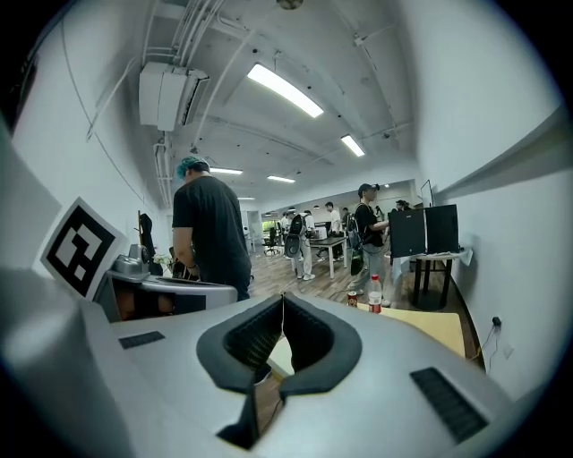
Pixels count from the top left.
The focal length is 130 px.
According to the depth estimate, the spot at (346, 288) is 208 centimetres from the camera.
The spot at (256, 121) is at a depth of 241 centimetres.
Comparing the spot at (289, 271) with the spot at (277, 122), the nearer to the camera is the spot at (277, 122).
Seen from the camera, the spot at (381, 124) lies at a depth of 231 centimetres.
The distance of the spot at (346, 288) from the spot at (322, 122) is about 346 centimetres.
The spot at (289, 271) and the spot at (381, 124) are 427 centimetres apart.
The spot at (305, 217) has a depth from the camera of 272 centimetres.
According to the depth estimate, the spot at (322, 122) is 256 centimetres from the camera.
